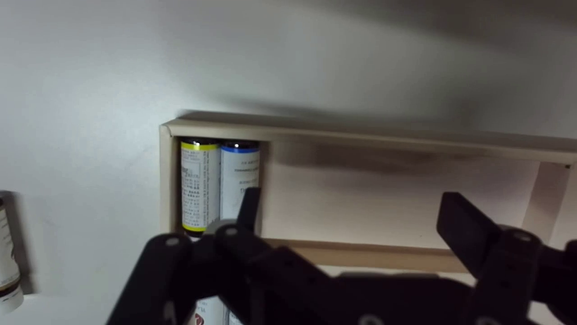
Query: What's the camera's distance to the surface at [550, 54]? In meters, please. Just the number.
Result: 0.212
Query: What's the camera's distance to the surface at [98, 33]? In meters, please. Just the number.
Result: 0.197
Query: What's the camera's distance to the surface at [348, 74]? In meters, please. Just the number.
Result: 0.211
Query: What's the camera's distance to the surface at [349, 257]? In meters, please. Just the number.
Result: 0.239
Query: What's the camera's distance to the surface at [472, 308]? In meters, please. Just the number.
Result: 0.074
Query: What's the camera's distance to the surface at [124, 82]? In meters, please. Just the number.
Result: 0.205
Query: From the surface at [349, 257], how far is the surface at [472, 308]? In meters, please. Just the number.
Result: 0.169
